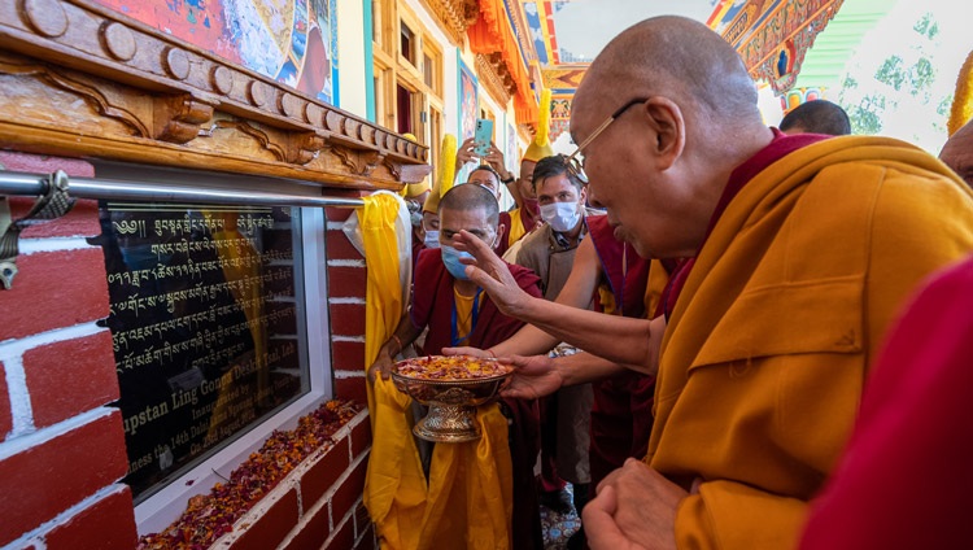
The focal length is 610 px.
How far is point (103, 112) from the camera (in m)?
0.700
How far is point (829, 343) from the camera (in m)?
0.547
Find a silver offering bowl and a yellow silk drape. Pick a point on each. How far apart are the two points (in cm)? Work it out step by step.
Silver offering bowl: pixel (449, 405), depth ≈ 123.3 cm
Yellow silk drape: pixel (395, 452), depth ≈ 134.1 cm
Difference across the image ≈ 17.9 cm
Depth difference = 134.1 - 123.3 = 10.8 cm
Distance = √(difference across the image² + depth difference²) = √(17.9² + 10.8²) = 20.9 cm
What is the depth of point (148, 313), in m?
0.911
